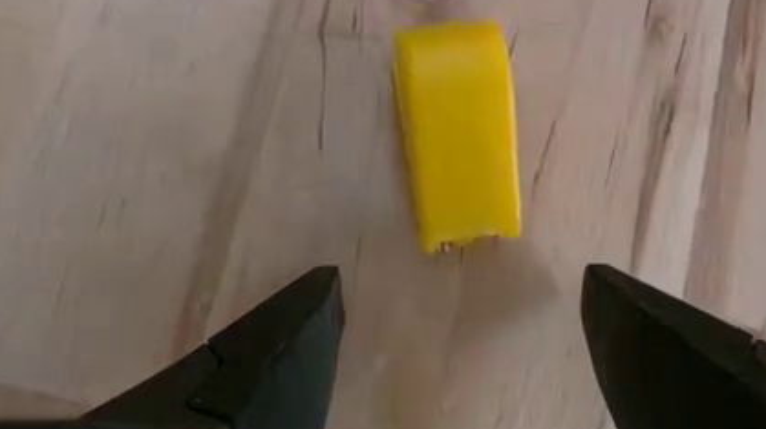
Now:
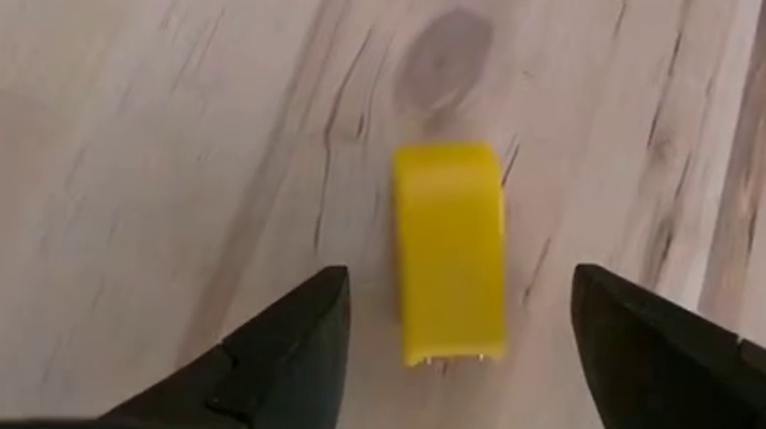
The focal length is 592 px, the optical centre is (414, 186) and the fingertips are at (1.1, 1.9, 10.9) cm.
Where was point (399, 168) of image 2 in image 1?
[406, 50]
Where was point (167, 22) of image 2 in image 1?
out of view
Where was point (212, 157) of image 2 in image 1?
[204, 64]
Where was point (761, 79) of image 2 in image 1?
out of view
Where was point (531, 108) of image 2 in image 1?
out of view
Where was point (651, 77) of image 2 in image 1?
out of view
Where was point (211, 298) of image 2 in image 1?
[219, 206]
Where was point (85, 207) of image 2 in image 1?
[76, 126]
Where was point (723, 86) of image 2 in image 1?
out of view
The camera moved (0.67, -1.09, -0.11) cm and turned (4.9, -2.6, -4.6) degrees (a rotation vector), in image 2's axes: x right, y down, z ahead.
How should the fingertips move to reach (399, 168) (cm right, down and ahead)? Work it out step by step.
In image 1: (406, 50)
Lens distortion: small
Without the rotation = (406, 50) rotated by (-4.9, 2.6, 4.6) degrees = (442, 103)
Parallax in y = 103 - 168 = -65 px
Pixels from centre = 103 - 186 = -83 px
Depth = (focal length * move down - pixels from centre * move ahead) / parallax = (592 * (-1.09) - (-83) * (-0.11)) / (-65) = (-645.28 - 9.13) / (-65) = -654.41 / (-65) = 10.1 cm
Right of the camera = (x - centre x) * depth / focal length = (399 - 414) * 10.1 / 592 = -0.3 cm
Down from the camera = (y - centre y) * depth / focal length = (168 - 186) * 10.1 / 592 = -0.3 cm
From the fingertips = (right, down, depth) - fingertips = (-0.3, -0.3, 10.1) - (1.1, 1.9, 10.9) = (-1.4, -2.2, -0.8) cm
Between the fingers? no
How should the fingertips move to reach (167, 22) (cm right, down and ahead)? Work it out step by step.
In image 1: out of view, so can't triangulate
Depth ≈ 12.3 cm
Right of the camera = (x - centre x) * depth / focal length = (167 - 414) * 12.3 / 592 = -5.1 cm
Down from the camera = (y - centre y) * depth / focal length = (22 - 186) * 12.3 / 592 = -3.4 cm
From the fingertips = (right, down, depth) - fingertips = (-5.1, -3.4, 12.3) - (1.1, 1.9, 10.9) = (-6.2, -5.3, 1.4) cm
Between the fingers? no
